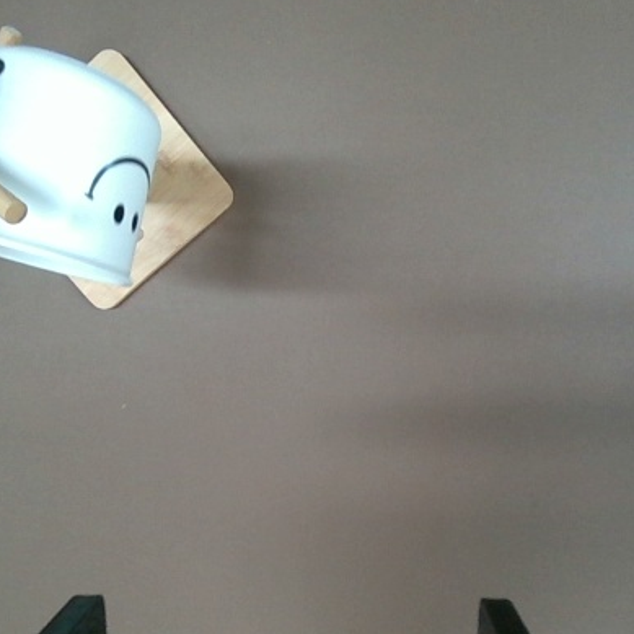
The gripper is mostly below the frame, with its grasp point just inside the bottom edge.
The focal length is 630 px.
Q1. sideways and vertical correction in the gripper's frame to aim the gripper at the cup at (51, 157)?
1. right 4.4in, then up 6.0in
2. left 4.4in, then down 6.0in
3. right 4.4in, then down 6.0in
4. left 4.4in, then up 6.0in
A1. 4.

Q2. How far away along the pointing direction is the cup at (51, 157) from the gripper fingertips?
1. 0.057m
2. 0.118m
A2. 2.

